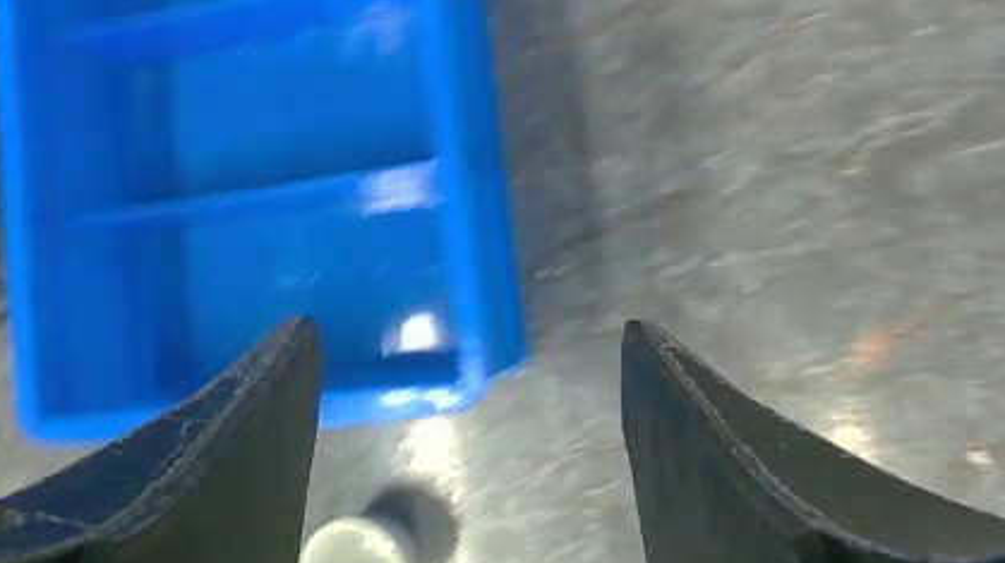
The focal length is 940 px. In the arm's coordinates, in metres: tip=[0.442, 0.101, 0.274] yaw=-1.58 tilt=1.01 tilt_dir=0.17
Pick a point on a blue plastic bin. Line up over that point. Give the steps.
Blue plastic bin: pixel (250, 137)
Going straight down, the gripper lands at: (649, 328)
Gap right in the image ≈ -0.184 m
Gap up in the image ≈ 0.091 m
Image right, in the arm's axes = (cos(yaw), sin(yaw)) = (cos(-1.58), sin(-1.58)) = (-0.009, -1.000)
Image up, in the arm's axes = (-sin(yaw), cos(yaw)) = (1.000, -0.009)
Move = gap right · image right + gap up · image up = -0.184 · (-0.009, -1.000) + 0.091 · (1.000, -0.009) = (0.093, 0.183) m
New position = tip + move = (0.442, 0.101) + (0.093, 0.183) = (0.535, 0.284) m
Length of the move = √(0.093² + 0.183²) = 0.205 m
Lined up to begin with (within 0.02 m)? 0.205 ≥ 0.02, so no
